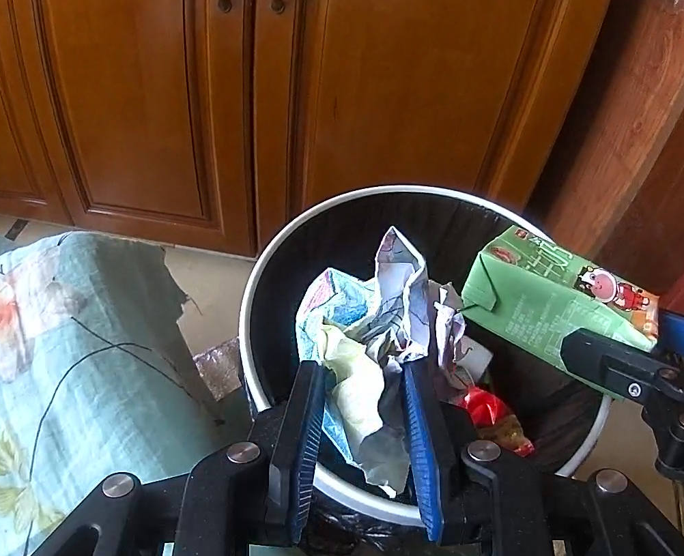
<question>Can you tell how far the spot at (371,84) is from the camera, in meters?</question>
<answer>approximately 0.521 m</answer>
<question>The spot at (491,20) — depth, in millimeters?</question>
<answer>approximately 425 mm</answer>
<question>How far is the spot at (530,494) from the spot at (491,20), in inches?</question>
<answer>approximately 20.8 in</answer>
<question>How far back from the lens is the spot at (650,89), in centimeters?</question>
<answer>approximately 40.0 cm</answer>
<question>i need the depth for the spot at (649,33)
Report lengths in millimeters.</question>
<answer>approximately 383 mm</answer>
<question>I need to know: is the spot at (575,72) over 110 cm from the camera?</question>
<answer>no</answer>
